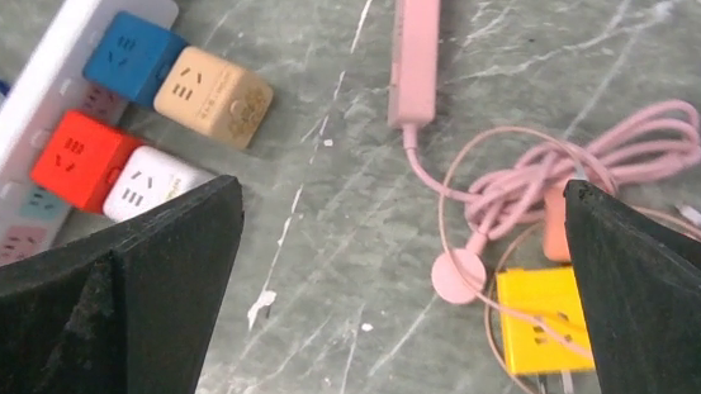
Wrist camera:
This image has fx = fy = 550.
Assess: is the beige cube adapter too wide for a finger spread of 20 cm? Answer yes or no.
Answer:
no
For horizontal centring in the photo, must the beige cube adapter travel left or right?
Answer:
right
